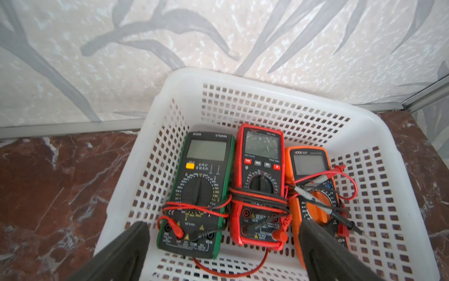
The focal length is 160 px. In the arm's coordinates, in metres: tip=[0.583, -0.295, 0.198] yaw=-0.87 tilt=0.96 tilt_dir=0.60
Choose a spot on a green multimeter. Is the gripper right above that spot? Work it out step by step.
Green multimeter: at (201, 192)
Going straight down, the gripper lands at: (210, 228)
Error right in the image ≈ -0.014 m
Error up in the image ≈ 0.042 m
Image right, in the arm's axes = (cos(yaw), sin(yaw)) = (cos(-0.87), sin(-0.87)) = (0.645, -0.764)
Image up, in the arm's axes = (-sin(yaw), cos(yaw)) = (0.764, 0.645)
Move = error right * image right + error up * image up = -0.014 * (0.645, -0.764) + 0.042 * (0.764, 0.645) = (0.023, 0.038) m
Target = tip + move = (0.583, -0.295) + (0.023, 0.038) = (0.606, -0.257) m
Length of the move = sqrt(0.023^2 + 0.038^2) = 0.044 m
Lined up (within 0.02 m)? 0.044 >= 0.02, so no
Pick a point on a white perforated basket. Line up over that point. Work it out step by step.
White perforated basket: at (267, 102)
Going straight down, the gripper lands at: (210, 228)
Error right in the image ≈ 0.085 m
Error up in the image ≈ 0.173 m
Image right, in the arm's axes = (cos(yaw), sin(yaw)) = (cos(-0.87), sin(-0.87)) = (0.645, -0.764)
Image up, in the arm's axes = (-sin(yaw), cos(yaw)) = (0.764, 0.645)
Move = error right * image right + error up * image up = 0.085 * (0.645, -0.764) + 0.173 * (0.764, 0.645) = (0.187, 0.047) m
Target = tip + move = (0.583, -0.295) + (0.187, 0.047) = (0.770, -0.248) m
Length of the move = sqrt(0.187^2 + 0.047^2) = 0.193 m
Lined up before moving (within 0.02 m)? 0.193 >= 0.02, so no
